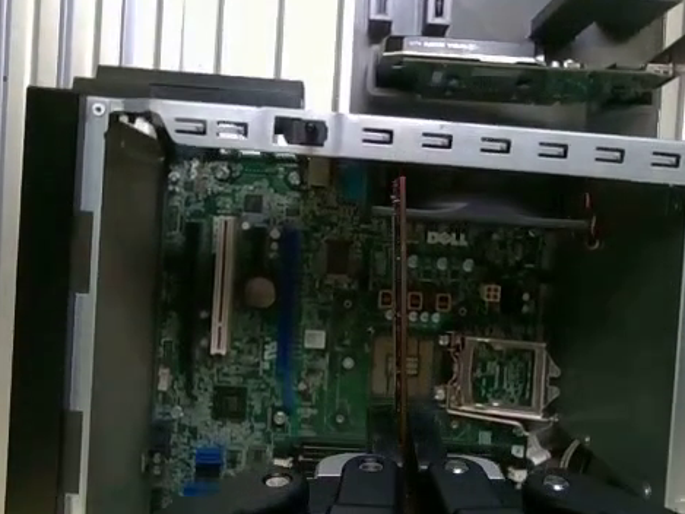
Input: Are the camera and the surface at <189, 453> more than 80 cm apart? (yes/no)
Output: no
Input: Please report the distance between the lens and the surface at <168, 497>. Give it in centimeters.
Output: Looks like 37.9 cm.
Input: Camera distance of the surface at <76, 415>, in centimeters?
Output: 22.4 cm or so.
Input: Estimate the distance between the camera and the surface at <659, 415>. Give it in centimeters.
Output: 24.4 cm from the camera.
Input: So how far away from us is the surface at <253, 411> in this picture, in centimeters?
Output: That's 37.8 cm.
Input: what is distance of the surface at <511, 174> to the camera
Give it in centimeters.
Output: Roughly 23.1 cm.
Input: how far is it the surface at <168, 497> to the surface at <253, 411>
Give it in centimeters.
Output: Roughly 7.9 cm.
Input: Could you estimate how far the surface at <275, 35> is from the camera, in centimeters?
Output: Estimated at 37.9 cm.
